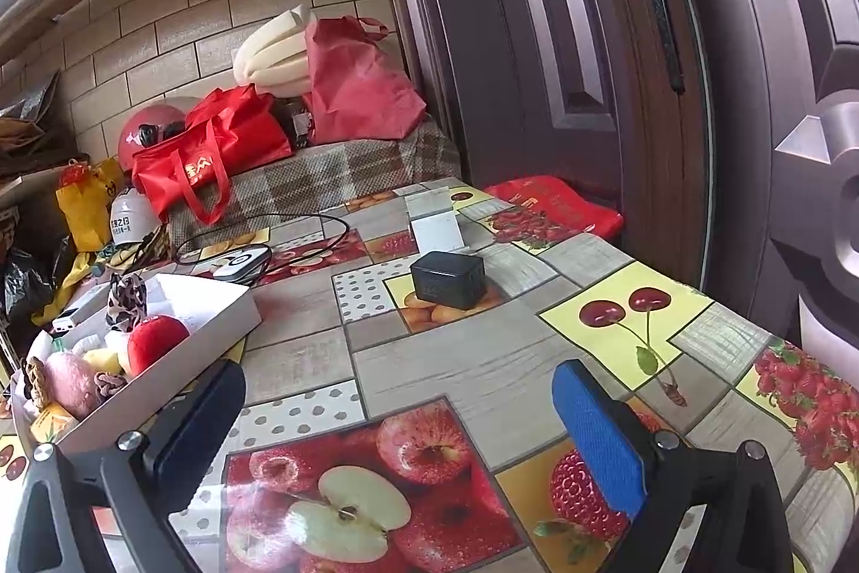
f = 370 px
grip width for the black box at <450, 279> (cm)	4.9
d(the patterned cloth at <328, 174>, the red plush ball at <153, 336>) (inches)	24.1
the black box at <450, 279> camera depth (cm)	32.4
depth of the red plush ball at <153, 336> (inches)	10.2
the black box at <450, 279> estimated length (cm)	7.1
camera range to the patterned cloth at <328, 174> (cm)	81.5
